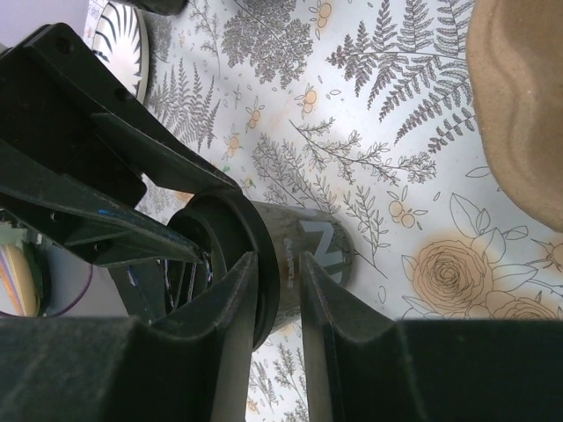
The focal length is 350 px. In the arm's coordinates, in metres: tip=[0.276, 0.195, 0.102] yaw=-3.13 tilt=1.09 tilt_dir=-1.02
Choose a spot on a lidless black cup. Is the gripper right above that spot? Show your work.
Lidless black cup: at (230, 226)
Where the gripper would land: (282, 258)
Offset right in the image ≈ -0.022 m
Offset up in the image ≈ 0.014 m
Image right, in the arm's axes = (cos(yaw), sin(yaw)) = (cos(-3.13), sin(-3.13)) = (-1.000, -0.012)
Image up, in the arm's axes = (-sin(yaw), cos(yaw)) = (0.012, -1.000)
Move = offset right × image right + offset up × image up = -0.022 × (-1.000, -0.012) + 0.014 × (0.012, -1.000) = (0.022, -0.014) m
New position = tip + move = (0.276, 0.195) + (0.022, -0.014) = (0.298, 0.181) m
Distance to move = √(0.022² + (-0.014)²) = 0.026 m
Lined up (within 0.02 m)? 0.026 ≥ 0.02, so no
